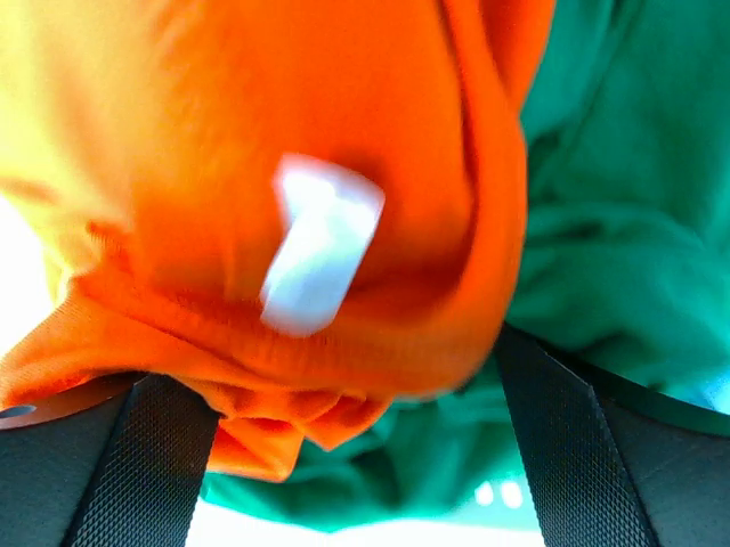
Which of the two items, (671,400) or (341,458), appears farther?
(341,458)

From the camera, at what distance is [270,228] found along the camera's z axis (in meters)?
0.086

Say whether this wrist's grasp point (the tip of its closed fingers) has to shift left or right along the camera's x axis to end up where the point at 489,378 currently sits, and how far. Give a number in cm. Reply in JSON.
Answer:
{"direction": "right", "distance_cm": 3.6}

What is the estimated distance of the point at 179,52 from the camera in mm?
78

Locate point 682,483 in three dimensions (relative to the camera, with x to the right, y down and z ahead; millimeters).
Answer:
(44, 29, 62)

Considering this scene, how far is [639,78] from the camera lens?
0.085 m

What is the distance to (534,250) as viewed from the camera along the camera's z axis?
103 mm

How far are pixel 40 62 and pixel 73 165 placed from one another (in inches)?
0.76

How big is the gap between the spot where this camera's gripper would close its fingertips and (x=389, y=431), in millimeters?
37

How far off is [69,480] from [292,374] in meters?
0.041

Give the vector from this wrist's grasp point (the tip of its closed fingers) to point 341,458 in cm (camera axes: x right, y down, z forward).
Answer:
(-0.9, 4.6, 0.4)

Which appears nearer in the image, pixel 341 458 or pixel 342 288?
pixel 342 288

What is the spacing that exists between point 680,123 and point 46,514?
13.0cm

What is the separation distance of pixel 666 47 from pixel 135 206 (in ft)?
0.345

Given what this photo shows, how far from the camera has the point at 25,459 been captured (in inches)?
2.47

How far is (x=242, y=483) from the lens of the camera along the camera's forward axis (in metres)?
0.153

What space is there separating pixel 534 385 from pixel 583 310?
25mm

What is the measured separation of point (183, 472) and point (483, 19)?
0.122 m

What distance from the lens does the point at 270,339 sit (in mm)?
91

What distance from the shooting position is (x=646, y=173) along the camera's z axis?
0.301 ft

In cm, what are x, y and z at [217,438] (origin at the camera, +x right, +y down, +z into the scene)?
(-4.5, 4.7, 12.9)

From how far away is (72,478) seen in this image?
72 mm

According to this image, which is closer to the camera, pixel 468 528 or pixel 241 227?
pixel 241 227

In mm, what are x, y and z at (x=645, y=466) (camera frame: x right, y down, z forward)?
(44, 30, 70)

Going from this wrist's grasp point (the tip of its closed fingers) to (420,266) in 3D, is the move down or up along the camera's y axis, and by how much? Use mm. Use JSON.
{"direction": "up", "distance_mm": 19}
